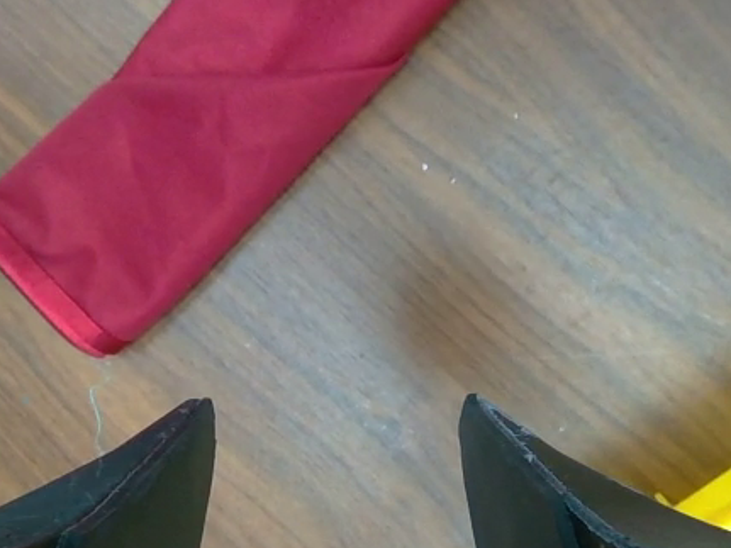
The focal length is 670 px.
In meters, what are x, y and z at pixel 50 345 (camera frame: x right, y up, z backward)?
(-0.142, -0.032, -0.293)

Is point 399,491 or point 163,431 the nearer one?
point 163,431

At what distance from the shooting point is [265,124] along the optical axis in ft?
0.834

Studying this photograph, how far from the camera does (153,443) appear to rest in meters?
0.109

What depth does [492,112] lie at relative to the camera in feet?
0.836

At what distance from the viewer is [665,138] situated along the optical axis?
244 mm

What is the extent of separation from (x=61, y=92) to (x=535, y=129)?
0.196 metres

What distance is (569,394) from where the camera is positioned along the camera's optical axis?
0.253m

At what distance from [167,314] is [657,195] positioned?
198 millimetres

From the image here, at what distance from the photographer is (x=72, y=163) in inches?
10.50

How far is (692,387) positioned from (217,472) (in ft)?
0.631

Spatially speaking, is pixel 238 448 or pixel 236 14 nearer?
pixel 236 14

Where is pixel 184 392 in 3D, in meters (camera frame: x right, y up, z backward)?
(-0.078, -0.051, -0.282)

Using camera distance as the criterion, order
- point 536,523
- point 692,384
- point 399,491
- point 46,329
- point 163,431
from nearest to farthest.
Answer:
point 536,523
point 163,431
point 692,384
point 399,491
point 46,329

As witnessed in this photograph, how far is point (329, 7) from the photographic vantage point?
0.819 ft

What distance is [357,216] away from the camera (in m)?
0.265

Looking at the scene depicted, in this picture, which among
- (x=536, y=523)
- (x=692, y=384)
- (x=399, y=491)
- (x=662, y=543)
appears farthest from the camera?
(x=399, y=491)

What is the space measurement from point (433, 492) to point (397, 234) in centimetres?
10.4

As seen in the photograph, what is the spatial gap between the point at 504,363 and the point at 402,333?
0.134ft

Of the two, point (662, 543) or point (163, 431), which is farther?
point (163, 431)

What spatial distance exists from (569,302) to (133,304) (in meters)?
0.171

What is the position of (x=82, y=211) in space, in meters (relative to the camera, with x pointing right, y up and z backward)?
(-0.114, 0.025, -0.266)

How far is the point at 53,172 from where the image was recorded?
26.7 cm
